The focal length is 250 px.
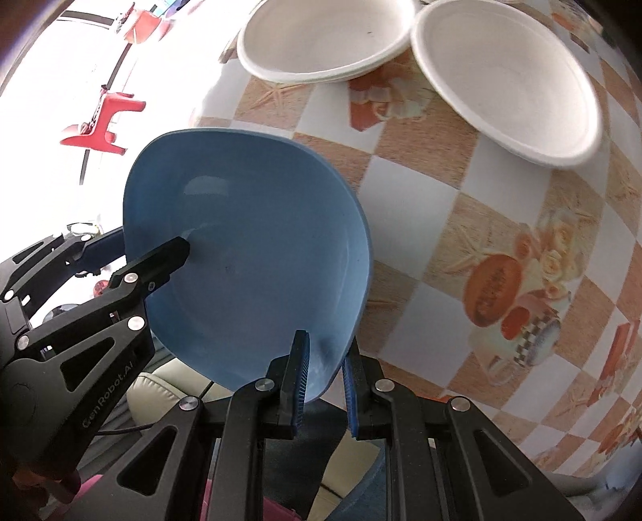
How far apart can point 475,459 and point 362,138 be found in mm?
165

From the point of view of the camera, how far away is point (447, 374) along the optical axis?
143 mm

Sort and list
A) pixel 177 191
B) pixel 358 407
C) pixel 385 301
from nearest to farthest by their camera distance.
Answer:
pixel 358 407, pixel 177 191, pixel 385 301

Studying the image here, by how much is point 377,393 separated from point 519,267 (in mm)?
120

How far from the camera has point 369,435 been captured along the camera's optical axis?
64 millimetres

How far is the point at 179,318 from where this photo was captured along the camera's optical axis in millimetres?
146

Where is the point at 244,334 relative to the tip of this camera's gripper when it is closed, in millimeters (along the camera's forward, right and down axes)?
(15, -48, 0)

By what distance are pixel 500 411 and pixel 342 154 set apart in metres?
0.222

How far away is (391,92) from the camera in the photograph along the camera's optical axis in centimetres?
12.3

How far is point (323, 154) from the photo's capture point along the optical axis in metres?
0.147

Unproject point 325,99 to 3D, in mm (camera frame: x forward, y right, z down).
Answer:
(138, 3, -120)

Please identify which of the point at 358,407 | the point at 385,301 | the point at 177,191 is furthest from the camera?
the point at 385,301

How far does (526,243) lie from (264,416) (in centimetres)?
16.2

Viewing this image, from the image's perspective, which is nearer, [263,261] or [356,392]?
[356,392]

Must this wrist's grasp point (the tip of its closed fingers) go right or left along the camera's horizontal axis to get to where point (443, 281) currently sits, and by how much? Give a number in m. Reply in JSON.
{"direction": "right", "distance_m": 0.073}

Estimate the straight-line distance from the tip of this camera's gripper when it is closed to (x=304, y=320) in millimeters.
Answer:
16

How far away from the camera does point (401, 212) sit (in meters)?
0.137

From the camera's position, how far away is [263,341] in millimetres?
143

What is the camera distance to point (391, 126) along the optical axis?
0.420 feet

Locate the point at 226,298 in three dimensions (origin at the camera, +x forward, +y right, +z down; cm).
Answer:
(14.1, -5.7, 1.4)

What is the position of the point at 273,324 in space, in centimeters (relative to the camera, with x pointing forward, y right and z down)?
(13.8, -2.8, 2.8)

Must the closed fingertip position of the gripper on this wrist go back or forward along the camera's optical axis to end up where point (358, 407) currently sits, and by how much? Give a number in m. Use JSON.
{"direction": "back", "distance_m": 0.059}

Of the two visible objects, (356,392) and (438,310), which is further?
(438,310)

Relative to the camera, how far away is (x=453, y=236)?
0.128 meters

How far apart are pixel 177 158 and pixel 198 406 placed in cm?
11.3
